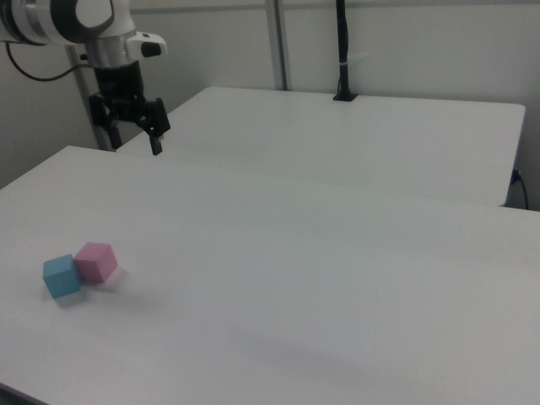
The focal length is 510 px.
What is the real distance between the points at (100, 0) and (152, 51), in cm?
12.8
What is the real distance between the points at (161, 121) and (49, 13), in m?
0.260
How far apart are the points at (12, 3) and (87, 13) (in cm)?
10.4
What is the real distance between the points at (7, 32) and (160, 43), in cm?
22.8
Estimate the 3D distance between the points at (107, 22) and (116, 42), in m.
0.051
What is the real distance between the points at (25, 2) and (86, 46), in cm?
12.6
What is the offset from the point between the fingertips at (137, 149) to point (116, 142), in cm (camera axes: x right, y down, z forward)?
-4.1, -1.5, 1.0
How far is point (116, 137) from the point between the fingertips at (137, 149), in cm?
4.8
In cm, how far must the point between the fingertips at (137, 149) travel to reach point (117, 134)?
5.0
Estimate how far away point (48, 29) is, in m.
0.718
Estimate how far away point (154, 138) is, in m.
0.916
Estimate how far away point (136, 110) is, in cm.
89.3
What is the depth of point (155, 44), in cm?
84.9
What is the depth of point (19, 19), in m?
0.725
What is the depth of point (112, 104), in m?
0.909
